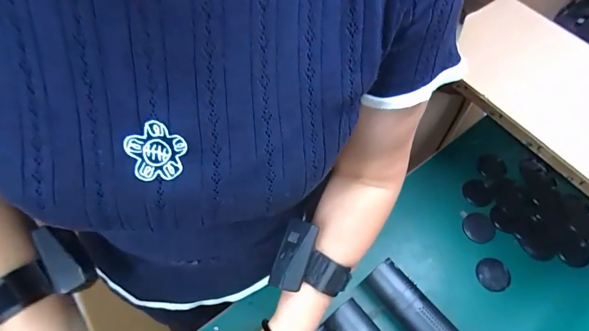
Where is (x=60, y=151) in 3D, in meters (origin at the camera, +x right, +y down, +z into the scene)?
(-0.133, -0.008, 0.194)

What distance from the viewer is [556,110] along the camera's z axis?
515 millimetres

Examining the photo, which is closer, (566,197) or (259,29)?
(259,29)

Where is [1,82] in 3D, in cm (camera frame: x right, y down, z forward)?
(-15.1, -4.2, 17.6)

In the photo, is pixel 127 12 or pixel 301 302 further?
pixel 301 302

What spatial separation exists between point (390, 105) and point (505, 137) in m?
0.519

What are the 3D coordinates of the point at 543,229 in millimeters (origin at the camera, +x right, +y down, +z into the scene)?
(416, 106, 571)

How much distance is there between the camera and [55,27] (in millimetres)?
167

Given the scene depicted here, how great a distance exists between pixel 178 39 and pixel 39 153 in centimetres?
10.3

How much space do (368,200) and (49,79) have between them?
29.0 centimetres

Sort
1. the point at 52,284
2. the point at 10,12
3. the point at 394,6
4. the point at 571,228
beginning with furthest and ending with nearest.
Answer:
the point at 571,228, the point at 52,284, the point at 394,6, the point at 10,12

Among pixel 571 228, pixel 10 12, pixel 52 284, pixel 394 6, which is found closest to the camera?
pixel 10 12

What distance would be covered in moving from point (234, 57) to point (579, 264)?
2.108ft

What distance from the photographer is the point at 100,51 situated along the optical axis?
175mm

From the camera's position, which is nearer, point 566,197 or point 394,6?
point 394,6

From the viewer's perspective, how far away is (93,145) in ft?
0.645

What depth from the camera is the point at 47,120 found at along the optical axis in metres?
0.186

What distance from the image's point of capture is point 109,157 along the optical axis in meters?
0.202

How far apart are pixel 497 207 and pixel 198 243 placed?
523 mm

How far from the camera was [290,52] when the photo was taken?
19.5cm

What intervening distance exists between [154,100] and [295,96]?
80mm

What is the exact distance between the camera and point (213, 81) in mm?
192

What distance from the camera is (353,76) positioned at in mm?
215
